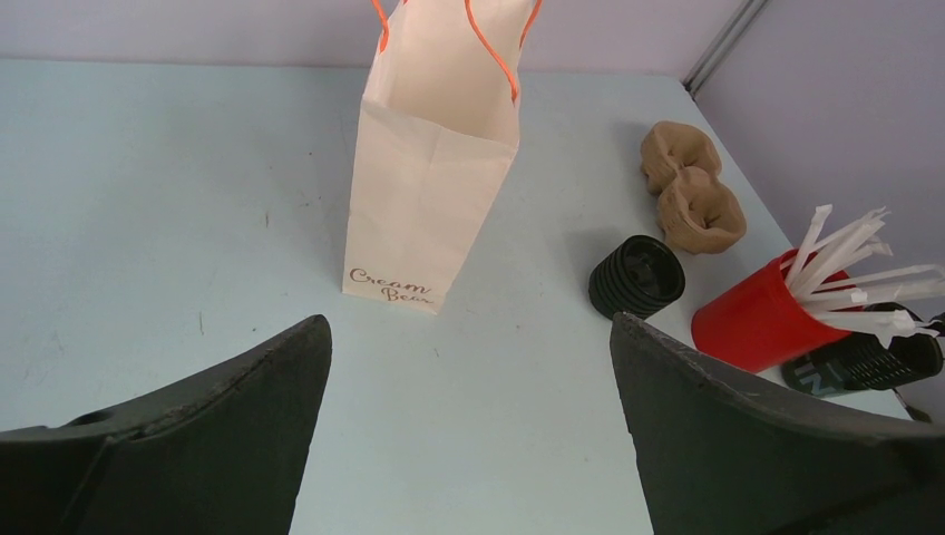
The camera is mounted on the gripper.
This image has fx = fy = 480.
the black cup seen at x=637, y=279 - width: 0.11 m
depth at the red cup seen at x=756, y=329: 0.54 m
